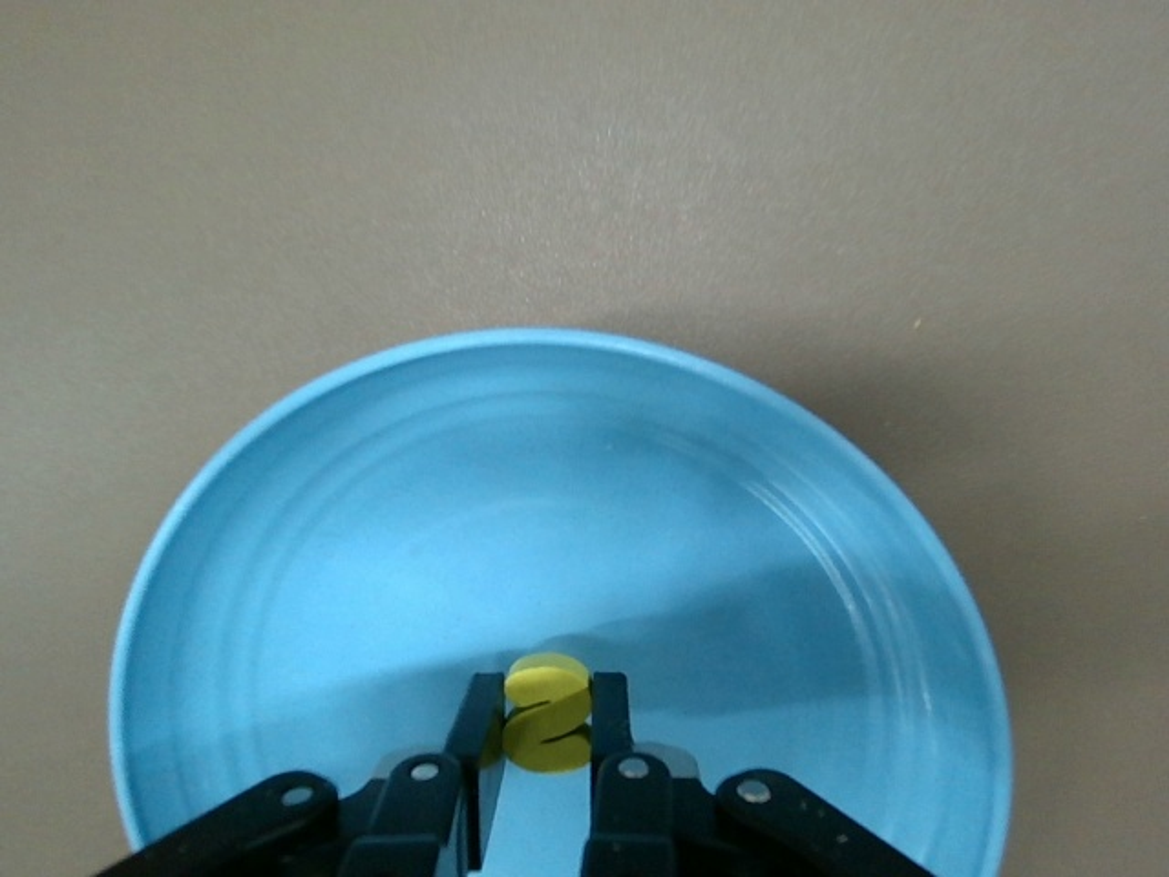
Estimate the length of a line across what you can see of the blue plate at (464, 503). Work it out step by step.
Physical size ≈ 17.6 cm
Edge pixels: (136, 579), (975, 611)
Apparent size = √((975 - 136)² + (611 - 579)²) = 840 px
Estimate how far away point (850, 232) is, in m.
0.157
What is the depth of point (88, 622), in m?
0.186
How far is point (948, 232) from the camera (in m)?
0.155
